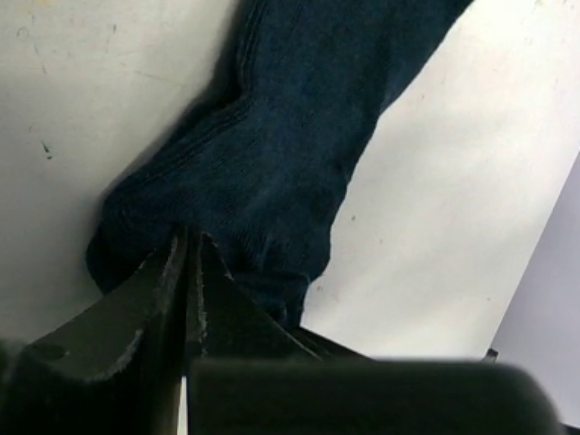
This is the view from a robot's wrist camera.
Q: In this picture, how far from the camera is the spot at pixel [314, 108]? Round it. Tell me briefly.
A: It's roughly 17 cm from the lens.
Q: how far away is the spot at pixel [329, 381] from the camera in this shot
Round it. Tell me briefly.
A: The camera is 3 cm from the spot at pixel [329, 381].
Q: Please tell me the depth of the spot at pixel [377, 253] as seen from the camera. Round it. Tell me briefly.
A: It's roughly 28 cm from the lens.
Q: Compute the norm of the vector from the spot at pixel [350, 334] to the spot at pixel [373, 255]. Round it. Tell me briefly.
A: The distance is about 5 cm.
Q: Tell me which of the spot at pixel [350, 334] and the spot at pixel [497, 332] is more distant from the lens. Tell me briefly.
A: Probably the spot at pixel [497, 332].
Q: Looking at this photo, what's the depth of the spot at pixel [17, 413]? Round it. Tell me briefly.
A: That's 3 cm.
